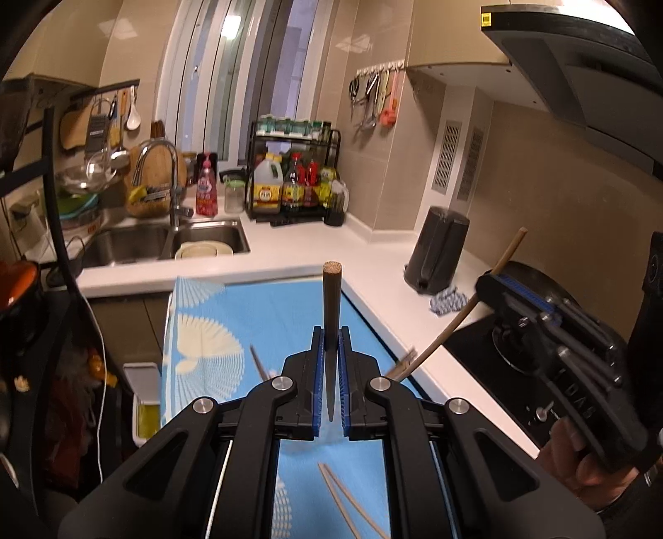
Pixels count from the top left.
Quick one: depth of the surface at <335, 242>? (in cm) The surface at <335, 242> sits about 96 centimetres away.
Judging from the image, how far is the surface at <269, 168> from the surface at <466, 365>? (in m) My estimate is 0.97 metres.
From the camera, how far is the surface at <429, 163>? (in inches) Estimated at 36 inches.
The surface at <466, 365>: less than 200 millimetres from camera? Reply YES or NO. NO
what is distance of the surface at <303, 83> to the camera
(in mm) 1018 millimetres from the camera.
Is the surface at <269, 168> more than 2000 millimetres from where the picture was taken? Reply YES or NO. NO
